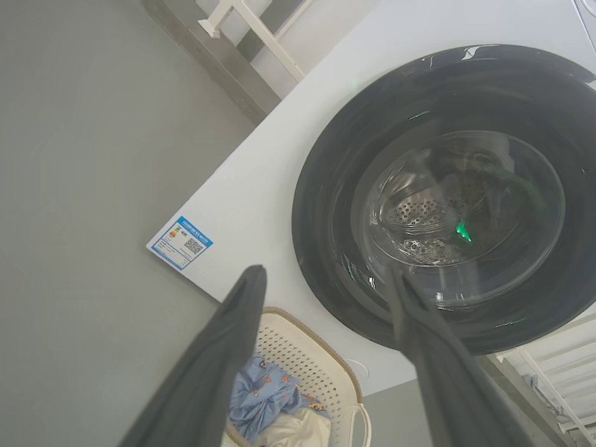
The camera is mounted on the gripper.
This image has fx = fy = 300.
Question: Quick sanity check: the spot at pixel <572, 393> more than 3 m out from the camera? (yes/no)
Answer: No

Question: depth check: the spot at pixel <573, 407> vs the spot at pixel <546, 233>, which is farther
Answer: spot at pixel <573, 407>

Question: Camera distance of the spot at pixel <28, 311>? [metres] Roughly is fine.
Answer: 0.42

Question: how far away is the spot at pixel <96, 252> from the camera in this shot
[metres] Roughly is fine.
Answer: 0.53

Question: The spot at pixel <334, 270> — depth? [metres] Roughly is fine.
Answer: 0.48

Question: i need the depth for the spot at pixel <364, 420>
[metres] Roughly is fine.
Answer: 0.53

